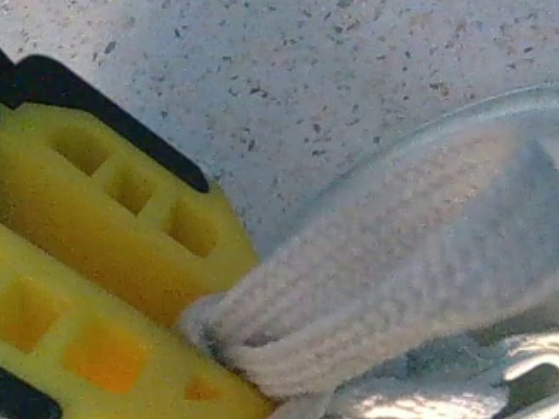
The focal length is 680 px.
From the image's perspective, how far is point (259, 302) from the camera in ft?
0.314

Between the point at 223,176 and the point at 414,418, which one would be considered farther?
the point at 223,176

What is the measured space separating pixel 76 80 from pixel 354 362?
7.4cm

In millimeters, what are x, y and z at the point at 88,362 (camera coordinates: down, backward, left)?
(21, -90, 26)

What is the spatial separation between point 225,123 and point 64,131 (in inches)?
4.34

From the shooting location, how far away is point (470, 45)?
205 mm

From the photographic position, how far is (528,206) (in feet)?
0.255

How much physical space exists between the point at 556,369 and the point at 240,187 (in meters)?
0.115

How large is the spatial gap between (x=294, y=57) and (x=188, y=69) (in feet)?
0.122

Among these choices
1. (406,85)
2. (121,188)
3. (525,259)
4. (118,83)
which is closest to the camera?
(525,259)

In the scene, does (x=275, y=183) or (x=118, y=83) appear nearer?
(x=275, y=183)

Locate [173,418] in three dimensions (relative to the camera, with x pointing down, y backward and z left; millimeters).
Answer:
(28, -87, 14)

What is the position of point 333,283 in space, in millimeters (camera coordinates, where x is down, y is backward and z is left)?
(10, -90, -7)

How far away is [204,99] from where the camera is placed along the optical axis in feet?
0.745

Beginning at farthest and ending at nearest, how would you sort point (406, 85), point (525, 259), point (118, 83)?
point (118, 83) → point (406, 85) → point (525, 259)

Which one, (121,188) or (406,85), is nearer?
(121,188)

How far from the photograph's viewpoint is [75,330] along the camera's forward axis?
0.289 feet

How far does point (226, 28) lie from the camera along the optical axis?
9.18 inches

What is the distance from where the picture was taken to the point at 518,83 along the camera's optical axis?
7.73 inches

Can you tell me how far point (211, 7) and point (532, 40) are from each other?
105 mm

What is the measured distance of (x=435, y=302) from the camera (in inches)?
3.19

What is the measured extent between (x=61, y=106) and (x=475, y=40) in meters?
0.132

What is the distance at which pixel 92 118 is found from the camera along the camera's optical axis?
120 millimetres
